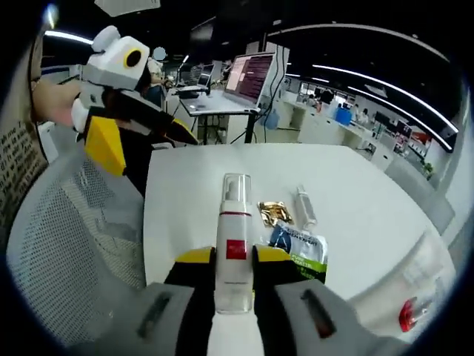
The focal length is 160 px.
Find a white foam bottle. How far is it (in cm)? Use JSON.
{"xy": [235, 237], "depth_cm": 10.9}
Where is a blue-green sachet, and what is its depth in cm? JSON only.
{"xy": [298, 245], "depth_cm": 24.0}
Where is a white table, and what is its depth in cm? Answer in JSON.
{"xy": [185, 193], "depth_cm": 32.3}
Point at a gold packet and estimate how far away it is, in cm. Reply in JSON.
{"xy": [274, 213], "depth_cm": 30.7}
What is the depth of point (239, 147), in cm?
55.6
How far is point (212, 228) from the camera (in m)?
0.261
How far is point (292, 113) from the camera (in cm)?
349.8
